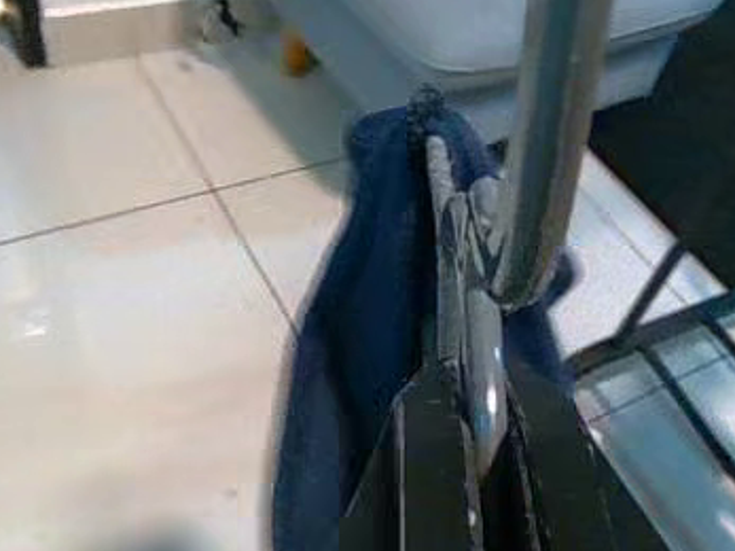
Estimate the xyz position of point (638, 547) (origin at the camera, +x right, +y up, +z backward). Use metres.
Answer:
(0.023, -0.023, -0.073)

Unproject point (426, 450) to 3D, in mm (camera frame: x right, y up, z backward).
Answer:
(6, -16, -79)

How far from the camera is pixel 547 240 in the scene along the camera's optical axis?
0.071 m

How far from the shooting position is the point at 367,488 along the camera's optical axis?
81mm

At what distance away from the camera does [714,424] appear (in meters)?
1.070

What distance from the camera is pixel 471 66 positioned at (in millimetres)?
936

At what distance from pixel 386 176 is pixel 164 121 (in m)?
1.237

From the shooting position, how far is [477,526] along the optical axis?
0.236 feet

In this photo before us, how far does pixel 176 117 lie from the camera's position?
1.330 m

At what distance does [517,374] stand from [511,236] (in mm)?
24

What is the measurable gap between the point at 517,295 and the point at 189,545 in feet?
2.930

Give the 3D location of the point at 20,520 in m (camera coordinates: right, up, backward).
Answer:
(-0.352, -0.248, -0.894)

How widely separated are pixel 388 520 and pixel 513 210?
29 millimetres

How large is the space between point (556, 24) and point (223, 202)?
1.203m

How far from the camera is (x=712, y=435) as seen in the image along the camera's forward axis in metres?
1.043

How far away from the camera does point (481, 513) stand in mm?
81

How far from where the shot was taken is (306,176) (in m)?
1.298
